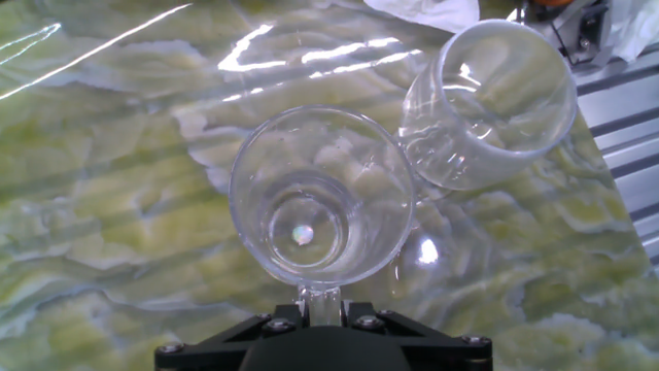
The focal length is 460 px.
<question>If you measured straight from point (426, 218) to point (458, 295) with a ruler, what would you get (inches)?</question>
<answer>Roughly 2.4 inches.</answer>
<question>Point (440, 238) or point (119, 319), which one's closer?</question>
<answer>Point (119, 319).</answer>
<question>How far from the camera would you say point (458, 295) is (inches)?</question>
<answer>Roughly 13.8 inches.</answer>
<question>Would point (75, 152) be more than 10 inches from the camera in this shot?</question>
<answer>Yep.</answer>
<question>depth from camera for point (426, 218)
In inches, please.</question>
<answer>Roughly 14.3 inches.</answer>
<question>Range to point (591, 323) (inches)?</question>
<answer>Roughly 14.3 inches.</answer>
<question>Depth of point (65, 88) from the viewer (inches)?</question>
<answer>Roughly 13.6 inches.</answer>
